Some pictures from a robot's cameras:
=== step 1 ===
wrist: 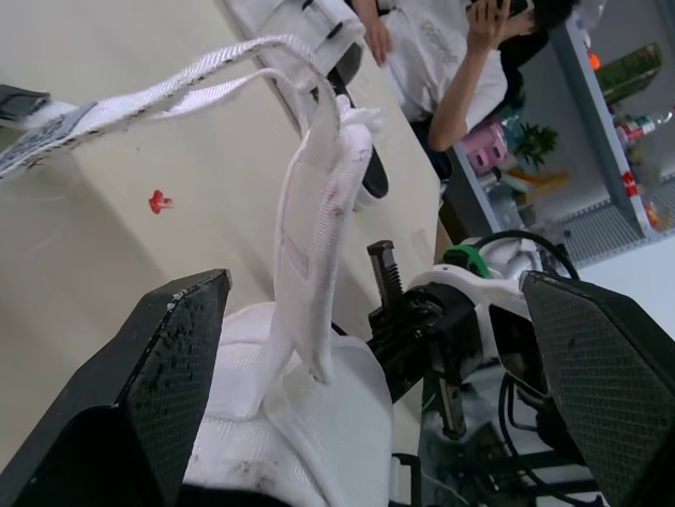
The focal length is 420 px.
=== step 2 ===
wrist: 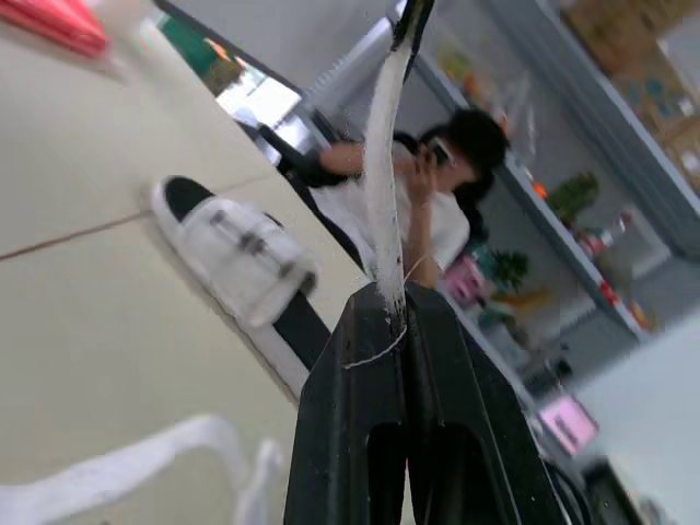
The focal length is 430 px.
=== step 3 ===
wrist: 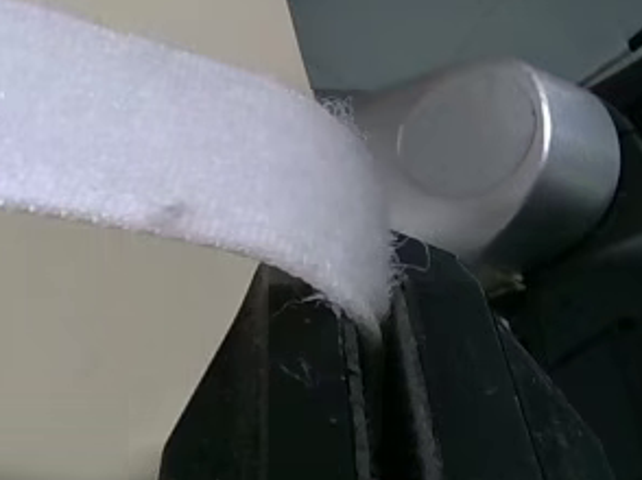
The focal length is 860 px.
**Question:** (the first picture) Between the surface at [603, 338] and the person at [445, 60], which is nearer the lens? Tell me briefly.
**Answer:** The surface at [603, 338], I think.

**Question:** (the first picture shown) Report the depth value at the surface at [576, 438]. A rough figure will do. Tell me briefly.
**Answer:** Looks like 3 in.

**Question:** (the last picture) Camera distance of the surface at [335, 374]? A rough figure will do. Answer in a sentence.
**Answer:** It's about 3 in away.

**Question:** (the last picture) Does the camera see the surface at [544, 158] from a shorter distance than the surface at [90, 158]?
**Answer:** No

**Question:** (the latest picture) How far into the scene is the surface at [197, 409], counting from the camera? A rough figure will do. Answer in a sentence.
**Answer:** It's roughly 3 in from the lens.

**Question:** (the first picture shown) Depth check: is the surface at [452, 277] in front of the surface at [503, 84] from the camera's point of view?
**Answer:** Yes

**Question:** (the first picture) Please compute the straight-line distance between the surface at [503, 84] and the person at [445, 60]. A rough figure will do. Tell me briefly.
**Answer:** About 9 in apart.

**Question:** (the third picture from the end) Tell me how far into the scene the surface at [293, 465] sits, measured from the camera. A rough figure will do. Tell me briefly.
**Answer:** 5 in, roughly.

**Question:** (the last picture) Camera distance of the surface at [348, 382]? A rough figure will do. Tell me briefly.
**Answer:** 3 in, roughly.

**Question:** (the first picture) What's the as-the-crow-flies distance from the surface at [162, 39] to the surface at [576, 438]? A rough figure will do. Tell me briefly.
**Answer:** Around 11 in, point to point.

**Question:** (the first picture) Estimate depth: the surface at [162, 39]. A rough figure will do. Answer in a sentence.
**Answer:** Its depth is about 10 in.

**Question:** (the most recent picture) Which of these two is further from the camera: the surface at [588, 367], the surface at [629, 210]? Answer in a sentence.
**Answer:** The surface at [629, 210] is more distant.

